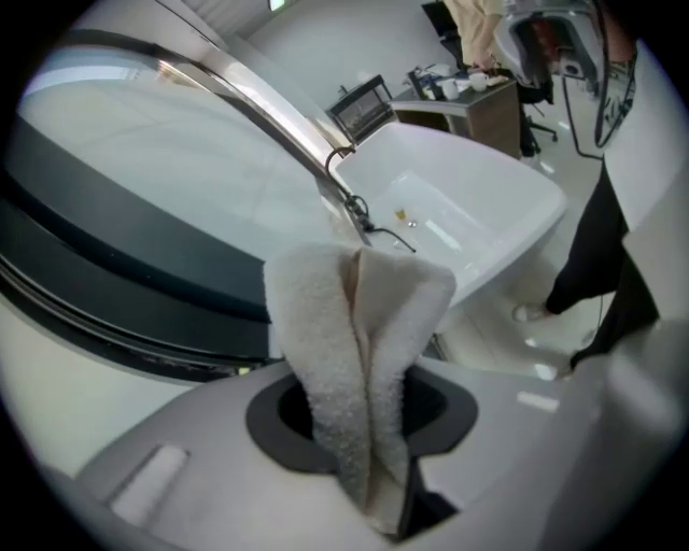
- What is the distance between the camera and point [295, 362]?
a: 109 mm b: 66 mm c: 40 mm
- b
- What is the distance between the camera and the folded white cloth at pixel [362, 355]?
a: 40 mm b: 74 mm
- b
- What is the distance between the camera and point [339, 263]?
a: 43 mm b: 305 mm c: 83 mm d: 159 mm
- c
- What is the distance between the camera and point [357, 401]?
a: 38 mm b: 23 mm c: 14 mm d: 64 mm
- d
